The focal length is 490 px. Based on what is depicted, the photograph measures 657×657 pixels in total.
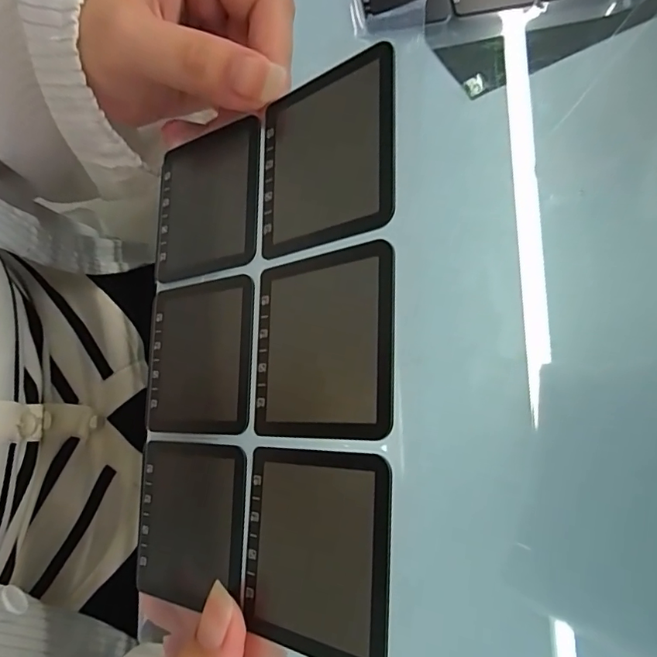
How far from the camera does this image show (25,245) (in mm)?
284

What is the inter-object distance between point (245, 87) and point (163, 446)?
131mm

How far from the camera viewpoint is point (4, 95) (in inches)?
9.10

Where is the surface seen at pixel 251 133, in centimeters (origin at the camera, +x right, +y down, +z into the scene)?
(-3.1, -7.1, 18.7)

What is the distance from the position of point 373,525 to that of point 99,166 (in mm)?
210

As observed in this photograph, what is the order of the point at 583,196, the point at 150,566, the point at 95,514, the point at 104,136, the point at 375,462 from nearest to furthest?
the point at 375,462, the point at 150,566, the point at 104,136, the point at 95,514, the point at 583,196

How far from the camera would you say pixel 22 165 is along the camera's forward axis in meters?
0.275

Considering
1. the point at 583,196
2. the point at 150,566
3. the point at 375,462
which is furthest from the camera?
the point at 583,196

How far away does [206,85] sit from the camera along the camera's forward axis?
0.178 m

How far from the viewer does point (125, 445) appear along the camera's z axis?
331 mm

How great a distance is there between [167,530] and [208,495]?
24 millimetres

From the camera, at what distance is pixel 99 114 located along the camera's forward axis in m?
0.198

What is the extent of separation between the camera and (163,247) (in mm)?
196

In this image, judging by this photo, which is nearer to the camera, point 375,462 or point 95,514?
point 375,462

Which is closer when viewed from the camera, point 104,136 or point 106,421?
point 104,136

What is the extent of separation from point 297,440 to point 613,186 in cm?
46.4

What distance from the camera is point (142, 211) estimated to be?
0.525m

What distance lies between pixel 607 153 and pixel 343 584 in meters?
0.488

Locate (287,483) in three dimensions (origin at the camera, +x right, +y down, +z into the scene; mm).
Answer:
(-14, 48, 144)

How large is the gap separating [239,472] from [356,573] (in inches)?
2.01

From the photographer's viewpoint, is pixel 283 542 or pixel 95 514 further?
pixel 95 514

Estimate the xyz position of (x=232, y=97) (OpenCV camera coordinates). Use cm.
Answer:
(-3.6, -8.0, 17.9)

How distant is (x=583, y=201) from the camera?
1.753 ft
